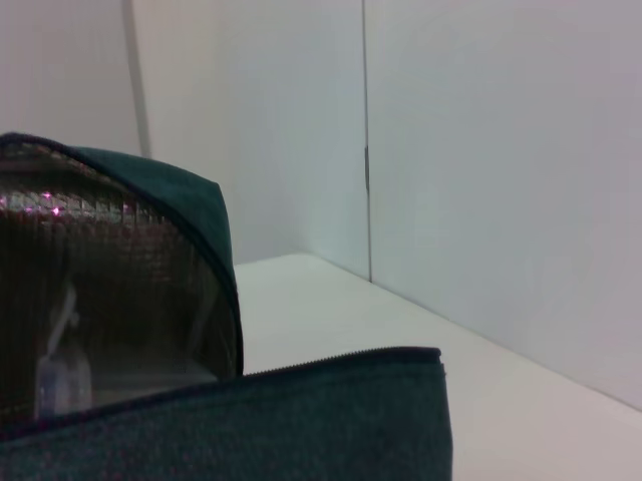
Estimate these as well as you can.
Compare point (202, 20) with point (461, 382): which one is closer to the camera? Point (461, 382).
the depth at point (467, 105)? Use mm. ~484 mm.
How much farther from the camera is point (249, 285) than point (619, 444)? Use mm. ~298 mm.
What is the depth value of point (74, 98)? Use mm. ~1269 mm.
